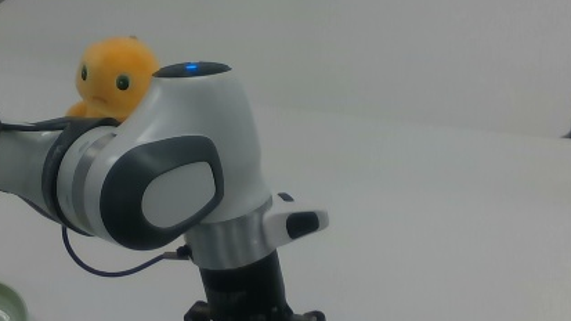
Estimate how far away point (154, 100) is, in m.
0.69
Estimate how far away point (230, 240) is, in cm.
72.4
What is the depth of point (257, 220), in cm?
72.8
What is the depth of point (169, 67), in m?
0.71
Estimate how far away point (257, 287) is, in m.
0.75
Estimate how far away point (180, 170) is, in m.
0.66
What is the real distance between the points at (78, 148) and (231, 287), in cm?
18.8
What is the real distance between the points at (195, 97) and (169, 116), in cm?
2.8
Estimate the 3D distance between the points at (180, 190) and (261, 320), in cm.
19.2
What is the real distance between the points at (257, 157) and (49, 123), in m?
0.19
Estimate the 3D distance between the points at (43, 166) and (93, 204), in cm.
8.5
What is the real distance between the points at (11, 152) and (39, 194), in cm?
4.5
